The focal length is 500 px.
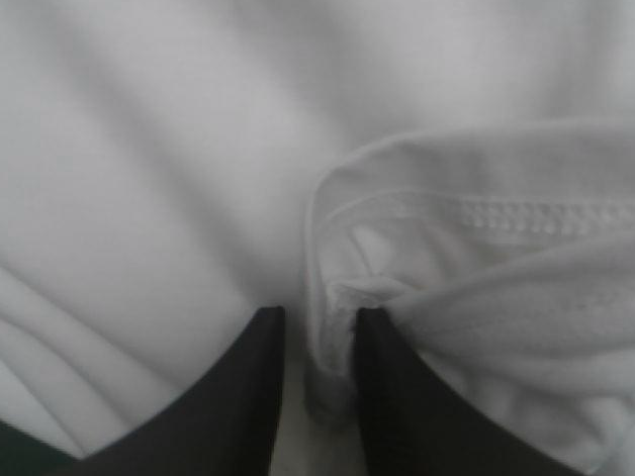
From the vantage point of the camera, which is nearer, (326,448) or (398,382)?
(398,382)

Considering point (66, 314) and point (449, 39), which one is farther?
point (66, 314)

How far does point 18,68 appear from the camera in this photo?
5.30 inches

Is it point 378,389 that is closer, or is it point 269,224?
point 378,389

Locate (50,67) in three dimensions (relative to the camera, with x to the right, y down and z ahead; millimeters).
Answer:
(-72, -46, 132)

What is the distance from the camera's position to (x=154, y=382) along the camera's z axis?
153 mm

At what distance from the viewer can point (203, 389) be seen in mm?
83

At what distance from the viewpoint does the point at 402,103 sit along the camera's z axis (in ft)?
0.37

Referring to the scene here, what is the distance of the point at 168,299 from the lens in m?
0.14

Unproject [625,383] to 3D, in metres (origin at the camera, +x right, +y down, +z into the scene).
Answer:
(0.068, 0.032, 0.114)

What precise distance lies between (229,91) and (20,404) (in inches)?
5.28

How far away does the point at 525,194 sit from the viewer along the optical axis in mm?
112

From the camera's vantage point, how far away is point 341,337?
130 mm

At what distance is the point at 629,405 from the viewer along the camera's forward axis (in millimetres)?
116

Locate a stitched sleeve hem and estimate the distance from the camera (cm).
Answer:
[519,211], 11.2 cm

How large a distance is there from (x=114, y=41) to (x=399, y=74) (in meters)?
0.07

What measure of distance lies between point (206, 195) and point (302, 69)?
41 millimetres

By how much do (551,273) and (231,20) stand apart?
9.3 centimetres
